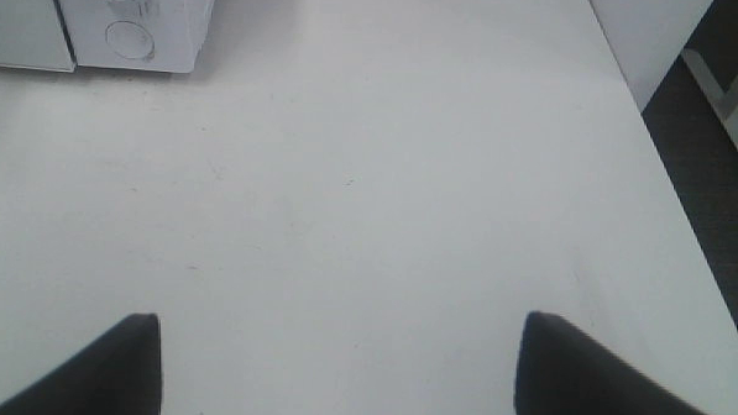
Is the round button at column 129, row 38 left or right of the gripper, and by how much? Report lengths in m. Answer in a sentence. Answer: The lateral move that lines the hand up with the round button at column 129, row 38 is 0.16m left.
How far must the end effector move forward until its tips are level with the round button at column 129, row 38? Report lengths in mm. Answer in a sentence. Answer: The forward offset of the round button at column 129, row 38 from the gripper's fingertips along the tool axis is 399mm.
